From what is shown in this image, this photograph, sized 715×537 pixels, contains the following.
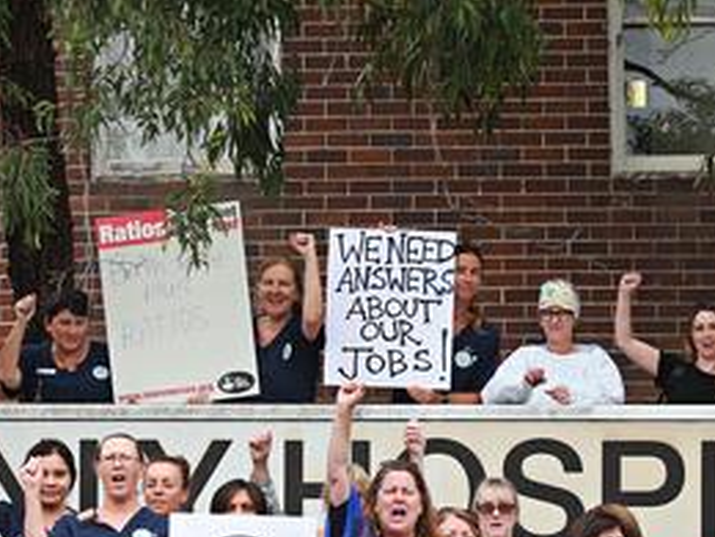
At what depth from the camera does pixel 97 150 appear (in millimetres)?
15802

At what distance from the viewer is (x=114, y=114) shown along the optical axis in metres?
12.6

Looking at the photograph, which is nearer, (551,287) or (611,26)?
(551,287)

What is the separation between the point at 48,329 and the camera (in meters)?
13.0

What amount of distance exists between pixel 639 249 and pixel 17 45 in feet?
13.4

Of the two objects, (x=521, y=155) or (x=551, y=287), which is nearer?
(x=551, y=287)

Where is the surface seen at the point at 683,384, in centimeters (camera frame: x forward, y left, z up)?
(1253, -140, -50)

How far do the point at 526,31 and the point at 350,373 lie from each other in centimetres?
209

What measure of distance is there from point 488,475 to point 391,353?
670 mm

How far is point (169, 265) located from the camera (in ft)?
42.4

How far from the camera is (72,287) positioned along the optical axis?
1362cm

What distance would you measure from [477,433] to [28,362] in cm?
212

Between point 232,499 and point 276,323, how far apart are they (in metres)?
2.08

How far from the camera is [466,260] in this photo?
12.7 m

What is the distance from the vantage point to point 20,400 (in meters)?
13.0

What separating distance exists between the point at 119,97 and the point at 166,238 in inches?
26.6

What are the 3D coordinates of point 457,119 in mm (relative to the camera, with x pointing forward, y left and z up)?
(15466, -532, 788)

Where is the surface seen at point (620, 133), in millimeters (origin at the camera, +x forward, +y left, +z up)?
(15948, -1435, 737)

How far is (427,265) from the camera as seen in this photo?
1240cm

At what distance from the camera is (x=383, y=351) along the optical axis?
12.3m

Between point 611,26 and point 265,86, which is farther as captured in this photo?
point 611,26
